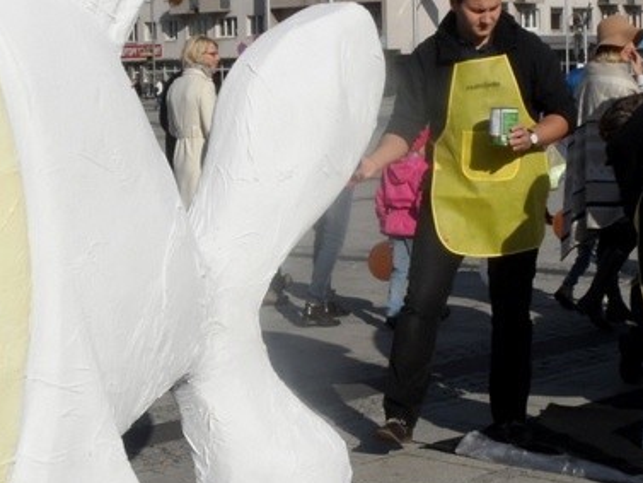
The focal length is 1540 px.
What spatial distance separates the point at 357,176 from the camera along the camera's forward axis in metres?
4.93

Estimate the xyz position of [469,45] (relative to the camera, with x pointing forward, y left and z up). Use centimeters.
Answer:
(588, -56, 75)

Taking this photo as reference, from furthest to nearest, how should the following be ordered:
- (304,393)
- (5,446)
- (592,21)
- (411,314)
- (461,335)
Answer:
(592,21) > (461,335) > (304,393) > (411,314) > (5,446)

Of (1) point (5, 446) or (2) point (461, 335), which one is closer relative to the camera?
(1) point (5, 446)

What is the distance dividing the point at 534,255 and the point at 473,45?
83cm

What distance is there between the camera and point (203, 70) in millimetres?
8979

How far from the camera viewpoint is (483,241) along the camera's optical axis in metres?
5.76

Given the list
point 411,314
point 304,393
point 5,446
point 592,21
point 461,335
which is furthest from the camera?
point 592,21

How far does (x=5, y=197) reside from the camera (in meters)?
3.20

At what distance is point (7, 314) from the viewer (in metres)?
3.20

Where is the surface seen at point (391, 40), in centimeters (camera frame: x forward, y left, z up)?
(5711, -258, 744)

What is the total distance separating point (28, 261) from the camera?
3240 mm

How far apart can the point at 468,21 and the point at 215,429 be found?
245 centimetres

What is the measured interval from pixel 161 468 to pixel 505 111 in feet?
6.36

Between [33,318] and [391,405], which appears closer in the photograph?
[33,318]

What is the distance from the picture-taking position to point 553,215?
752 centimetres

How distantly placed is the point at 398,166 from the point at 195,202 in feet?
16.0

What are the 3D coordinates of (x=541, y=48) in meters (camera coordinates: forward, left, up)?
(5.86, -0.83, 0.73)

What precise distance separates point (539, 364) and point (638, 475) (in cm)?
229

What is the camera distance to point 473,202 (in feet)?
19.0

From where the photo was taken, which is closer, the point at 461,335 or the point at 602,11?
the point at 461,335

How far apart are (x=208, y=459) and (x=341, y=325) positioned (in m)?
5.30

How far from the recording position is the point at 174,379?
3.76 metres
